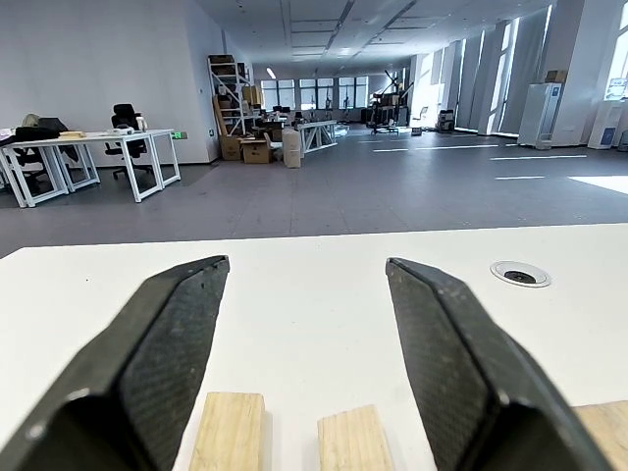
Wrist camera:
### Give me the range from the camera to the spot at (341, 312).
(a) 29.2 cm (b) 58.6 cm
a

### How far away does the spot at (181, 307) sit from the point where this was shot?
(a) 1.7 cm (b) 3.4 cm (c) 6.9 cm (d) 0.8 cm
c

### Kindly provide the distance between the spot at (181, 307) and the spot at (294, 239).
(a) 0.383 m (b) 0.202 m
a

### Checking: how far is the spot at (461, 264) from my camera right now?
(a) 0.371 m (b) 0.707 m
a

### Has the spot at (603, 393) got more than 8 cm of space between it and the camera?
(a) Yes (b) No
a

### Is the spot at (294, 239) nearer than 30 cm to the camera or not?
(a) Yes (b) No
b

